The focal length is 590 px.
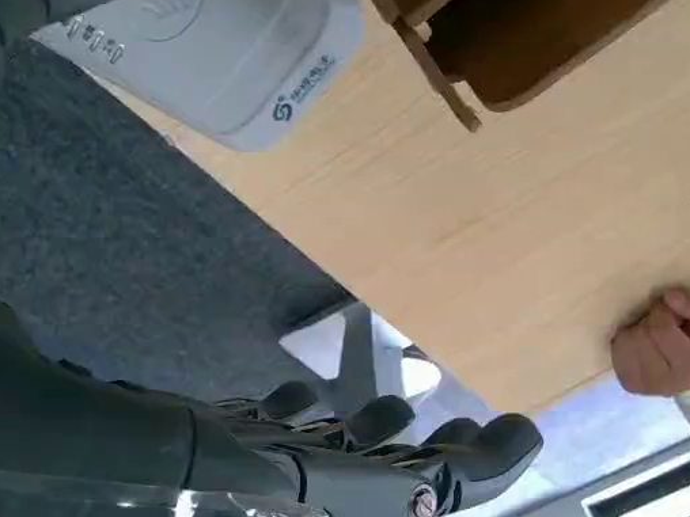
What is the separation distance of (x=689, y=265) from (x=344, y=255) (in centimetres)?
29.7

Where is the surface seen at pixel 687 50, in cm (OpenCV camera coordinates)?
(18.7, -11.3, 31.3)

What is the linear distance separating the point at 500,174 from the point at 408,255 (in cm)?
7.9

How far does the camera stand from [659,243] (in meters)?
0.43

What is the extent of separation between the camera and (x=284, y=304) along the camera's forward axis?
1557 millimetres

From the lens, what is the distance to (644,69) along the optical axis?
31.7 centimetres

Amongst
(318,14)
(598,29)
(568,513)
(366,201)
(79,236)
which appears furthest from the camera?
(568,513)

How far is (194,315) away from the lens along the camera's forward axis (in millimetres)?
1519

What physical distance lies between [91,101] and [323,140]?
0.90m

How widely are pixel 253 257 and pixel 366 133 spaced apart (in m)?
1.12

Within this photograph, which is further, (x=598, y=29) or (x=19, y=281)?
(x=19, y=281)

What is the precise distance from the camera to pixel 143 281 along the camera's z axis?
1401 mm

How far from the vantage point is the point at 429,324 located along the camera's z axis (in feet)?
1.47

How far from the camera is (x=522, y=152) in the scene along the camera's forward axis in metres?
0.34

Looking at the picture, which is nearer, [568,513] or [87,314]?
[87,314]

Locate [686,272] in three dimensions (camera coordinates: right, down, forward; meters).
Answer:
(0.285, 0.011, 0.471)

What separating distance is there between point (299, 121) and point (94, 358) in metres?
1.47

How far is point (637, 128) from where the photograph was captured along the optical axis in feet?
1.14

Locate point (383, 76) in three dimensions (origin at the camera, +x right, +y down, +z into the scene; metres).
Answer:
(0.020, -0.089, 0.291)

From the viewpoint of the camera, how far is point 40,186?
1.17 m

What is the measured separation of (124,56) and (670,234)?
388mm

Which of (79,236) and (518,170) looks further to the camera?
(79,236)

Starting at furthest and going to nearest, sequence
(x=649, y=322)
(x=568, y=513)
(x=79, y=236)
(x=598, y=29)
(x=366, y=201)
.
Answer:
(x=568, y=513) → (x=79, y=236) → (x=649, y=322) → (x=366, y=201) → (x=598, y=29)
